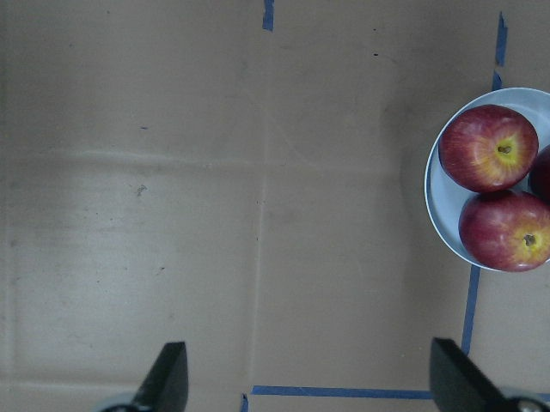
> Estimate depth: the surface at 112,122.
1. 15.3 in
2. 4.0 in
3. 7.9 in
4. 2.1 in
1. 15.3 in
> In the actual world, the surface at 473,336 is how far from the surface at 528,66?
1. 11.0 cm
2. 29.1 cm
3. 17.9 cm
2. 29.1 cm
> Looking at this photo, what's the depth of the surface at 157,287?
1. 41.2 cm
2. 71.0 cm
1. 41.2 cm
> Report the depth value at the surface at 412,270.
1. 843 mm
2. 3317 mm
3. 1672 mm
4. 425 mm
4. 425 mm
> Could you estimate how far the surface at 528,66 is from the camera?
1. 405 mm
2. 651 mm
1. 405 mm
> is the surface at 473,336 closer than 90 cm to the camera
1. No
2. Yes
2. Yes
